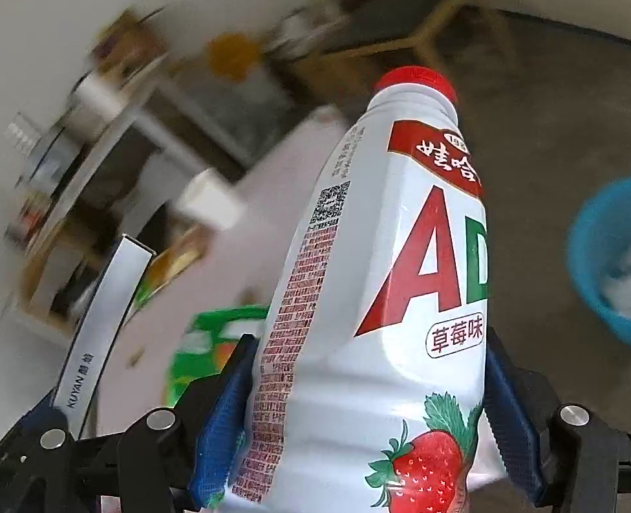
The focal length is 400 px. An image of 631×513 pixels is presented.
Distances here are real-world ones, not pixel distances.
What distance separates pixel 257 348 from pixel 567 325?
2.250 ft

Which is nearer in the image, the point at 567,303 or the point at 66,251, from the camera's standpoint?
the point at 567,303

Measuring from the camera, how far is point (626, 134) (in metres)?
0.670

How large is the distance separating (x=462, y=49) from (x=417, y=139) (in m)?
1.488

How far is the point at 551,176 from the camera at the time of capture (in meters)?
0.777

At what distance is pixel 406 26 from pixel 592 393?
819 millimetres

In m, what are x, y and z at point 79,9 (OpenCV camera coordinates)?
(-1.453, -1.398, 1.701)

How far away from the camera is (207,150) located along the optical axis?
5.932 feet

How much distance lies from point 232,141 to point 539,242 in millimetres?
1329

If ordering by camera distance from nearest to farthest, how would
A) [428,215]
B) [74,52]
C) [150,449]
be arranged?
[150,449], [428,215], [74,52]

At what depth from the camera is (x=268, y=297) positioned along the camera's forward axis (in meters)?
0.413

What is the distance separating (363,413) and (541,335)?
693 millimetres

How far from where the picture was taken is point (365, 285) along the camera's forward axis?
86mm

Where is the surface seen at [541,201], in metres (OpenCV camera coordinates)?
(0.491, -0.119, 0.766)

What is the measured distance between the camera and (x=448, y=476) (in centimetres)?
7.0

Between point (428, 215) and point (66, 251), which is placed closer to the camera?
point (428, 215)

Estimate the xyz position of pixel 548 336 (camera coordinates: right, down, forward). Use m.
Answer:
(0.414, 0.149, 0.620)

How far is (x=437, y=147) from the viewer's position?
10.3cm

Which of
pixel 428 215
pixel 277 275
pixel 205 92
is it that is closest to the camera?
pixel 428 215

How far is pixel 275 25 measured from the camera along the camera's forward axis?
6.573 ft

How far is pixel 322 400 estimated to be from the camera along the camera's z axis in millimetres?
78

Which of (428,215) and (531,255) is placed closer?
(428,215)

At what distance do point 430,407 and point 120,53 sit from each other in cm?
212.5
